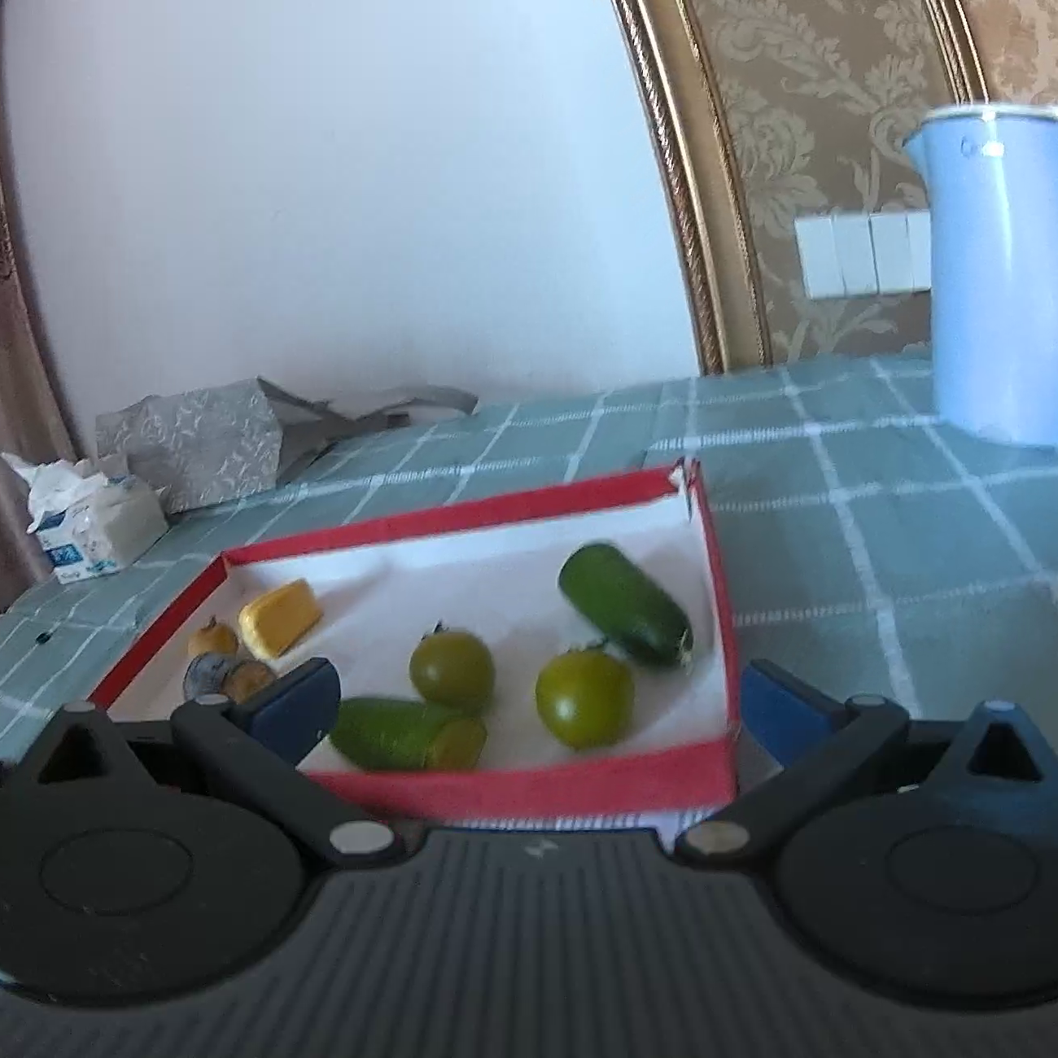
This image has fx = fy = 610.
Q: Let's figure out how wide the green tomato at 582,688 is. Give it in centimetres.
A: Around 3.4cm, I'd say.
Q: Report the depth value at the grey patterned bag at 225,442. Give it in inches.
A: That's 22.8in.
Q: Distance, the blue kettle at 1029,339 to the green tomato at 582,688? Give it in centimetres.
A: approx 36.7cm
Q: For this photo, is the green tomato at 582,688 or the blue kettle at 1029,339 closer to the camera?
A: I'd say the green tomato.
